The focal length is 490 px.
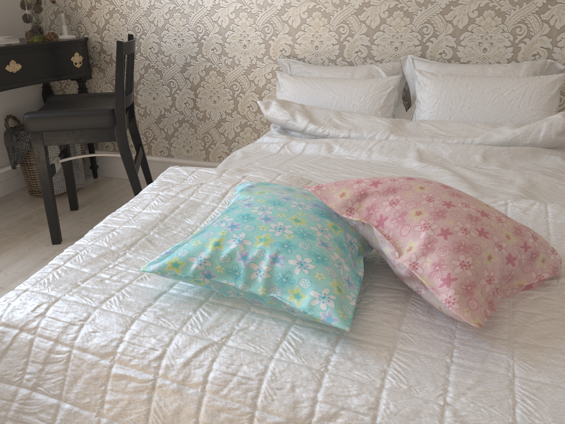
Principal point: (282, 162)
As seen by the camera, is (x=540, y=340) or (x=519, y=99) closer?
(x=540, y=340)

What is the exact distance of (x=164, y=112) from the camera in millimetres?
2701

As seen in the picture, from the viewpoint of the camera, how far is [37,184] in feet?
8.62

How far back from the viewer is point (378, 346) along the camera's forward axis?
73 centimetres

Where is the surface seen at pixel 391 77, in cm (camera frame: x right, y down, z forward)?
(45, -35, 201)

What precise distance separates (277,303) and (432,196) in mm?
329

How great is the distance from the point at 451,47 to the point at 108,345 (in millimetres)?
1864

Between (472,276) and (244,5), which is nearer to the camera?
(472,276)

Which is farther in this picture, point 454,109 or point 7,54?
point 7,54

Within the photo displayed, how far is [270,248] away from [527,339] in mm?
417

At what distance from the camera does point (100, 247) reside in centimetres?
101

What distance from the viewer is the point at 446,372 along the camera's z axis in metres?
0.68

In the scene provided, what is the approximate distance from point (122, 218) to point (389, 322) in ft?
2.21

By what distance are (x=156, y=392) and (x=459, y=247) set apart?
51cm

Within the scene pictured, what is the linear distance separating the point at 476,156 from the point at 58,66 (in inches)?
79.4

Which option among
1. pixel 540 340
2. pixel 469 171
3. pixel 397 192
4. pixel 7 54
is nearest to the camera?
pixel 540 340

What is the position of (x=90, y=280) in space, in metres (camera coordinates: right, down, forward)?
(-0.36, 0.22, 0.92)

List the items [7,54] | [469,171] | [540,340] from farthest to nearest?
1. [7,54]
2. [469,171]
3. [540,340]

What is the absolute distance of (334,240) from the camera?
0.84 m

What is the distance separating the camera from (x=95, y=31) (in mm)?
2687

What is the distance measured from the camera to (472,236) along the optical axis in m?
0.79

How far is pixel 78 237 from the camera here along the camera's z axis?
7.21 feet

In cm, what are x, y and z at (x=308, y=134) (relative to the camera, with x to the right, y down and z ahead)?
(10, -11, 192)
